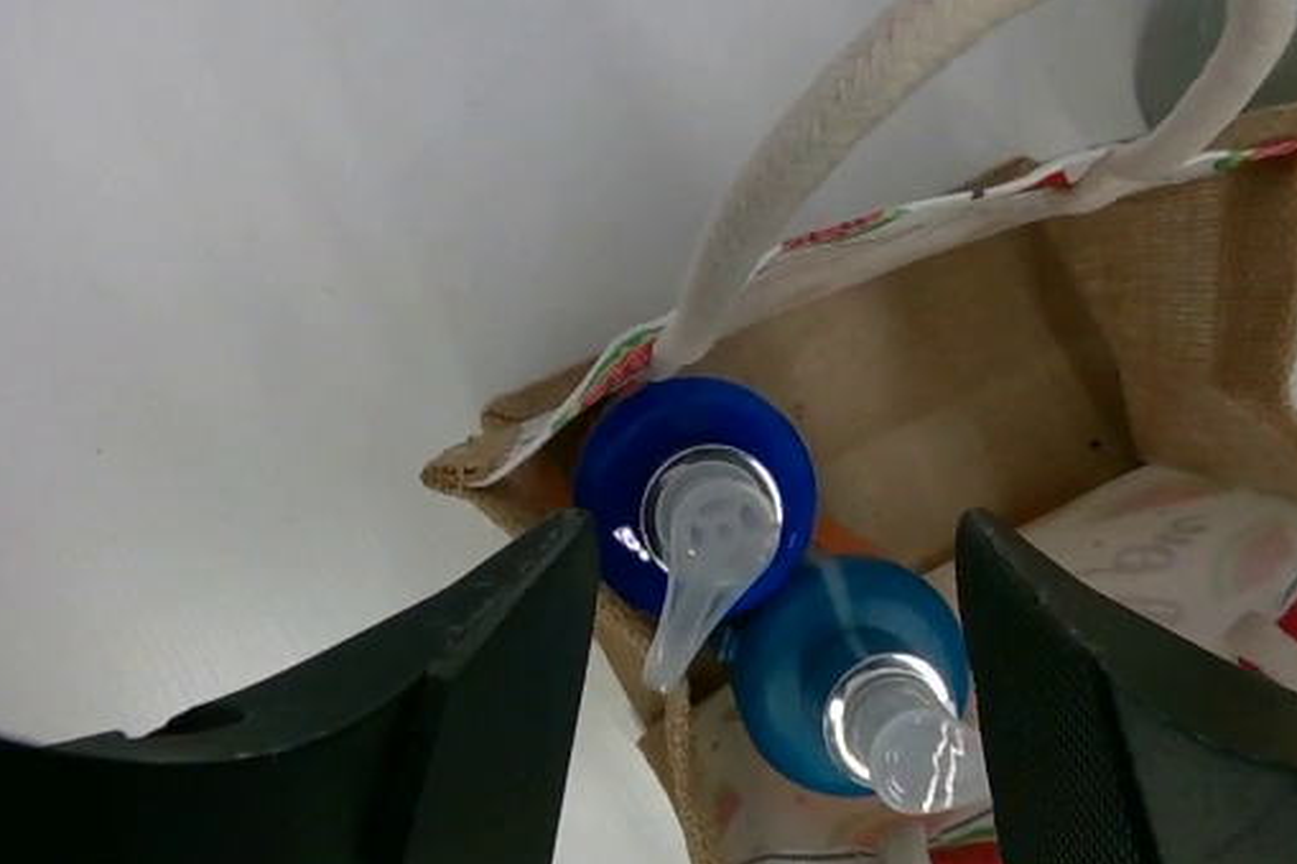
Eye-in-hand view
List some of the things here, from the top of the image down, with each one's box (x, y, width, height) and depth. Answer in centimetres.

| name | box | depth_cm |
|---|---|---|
| blue pump bottle | [573, 377, 245, 314] | 17.7 |
| blue pump bottle | [721, 556, 265, 260] | 20.2 |

